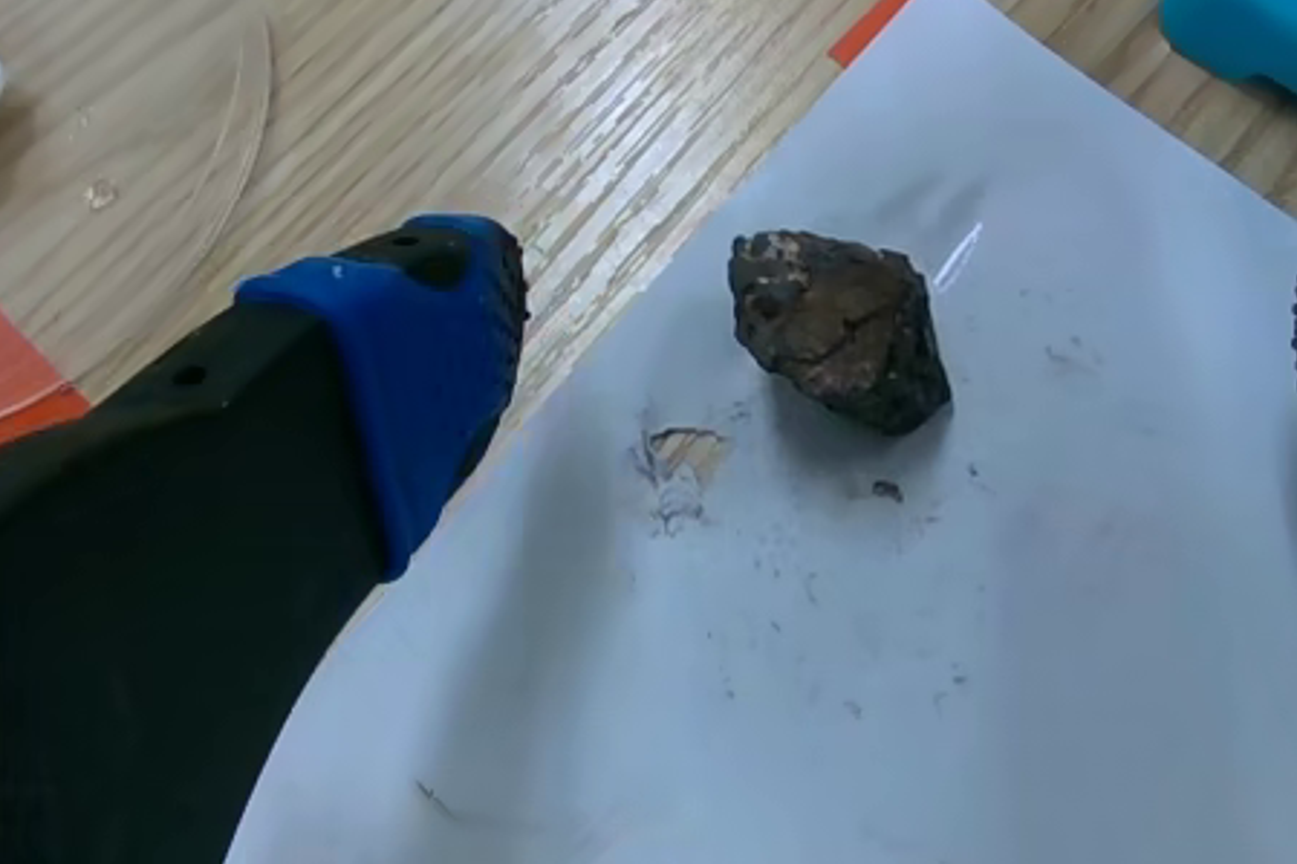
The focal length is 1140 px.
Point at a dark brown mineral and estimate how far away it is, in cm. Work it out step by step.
Pixel: (839, 327)
Edge pixels: (735, 305), (940, 356)
Apparent size = √((940 - 735)² + (356 - 305)²) = 211 px
Actual size ≈ 2.4 cm
Distance = focal length · actual size / apparent size = 1140 · 2.4 / 211 = 13.0 cm
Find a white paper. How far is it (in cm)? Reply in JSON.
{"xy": [1090, 735], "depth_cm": 12.2}
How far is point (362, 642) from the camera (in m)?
0.127
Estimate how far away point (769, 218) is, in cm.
14.6
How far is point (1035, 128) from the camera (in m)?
0.149
